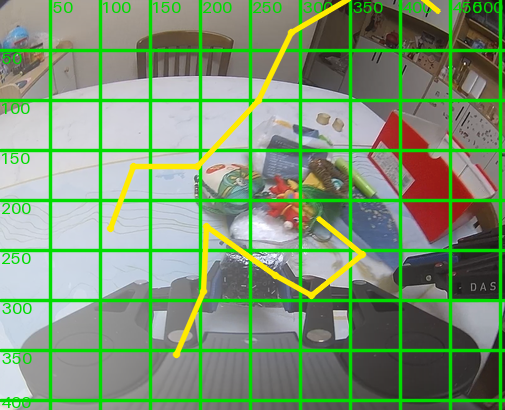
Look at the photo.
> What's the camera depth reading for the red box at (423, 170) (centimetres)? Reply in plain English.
Approximately 29.5 cm.
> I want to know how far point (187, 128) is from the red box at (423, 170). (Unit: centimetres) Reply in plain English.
About 38.0 cm.
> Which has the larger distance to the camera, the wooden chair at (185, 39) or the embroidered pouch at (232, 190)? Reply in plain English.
Farther: the wooden chair
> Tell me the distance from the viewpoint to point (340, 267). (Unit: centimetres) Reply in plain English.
Estimated at 24.1 cm.
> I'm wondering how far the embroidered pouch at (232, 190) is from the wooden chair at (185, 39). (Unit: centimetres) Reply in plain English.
approx 102.3 cm
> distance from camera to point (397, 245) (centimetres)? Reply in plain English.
28.0 cm, roughly.
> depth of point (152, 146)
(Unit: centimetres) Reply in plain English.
I'd say 30.6 cm.
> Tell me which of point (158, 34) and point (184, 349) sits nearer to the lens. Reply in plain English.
Point (184, 349) is closest.
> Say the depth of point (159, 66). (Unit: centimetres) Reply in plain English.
Depth: 91.0 cm.
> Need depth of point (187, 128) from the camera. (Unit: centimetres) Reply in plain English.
Roughly 34.6 cm from the viewpoint.
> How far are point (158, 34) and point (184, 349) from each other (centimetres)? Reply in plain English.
My estimate is 114.3 cm.
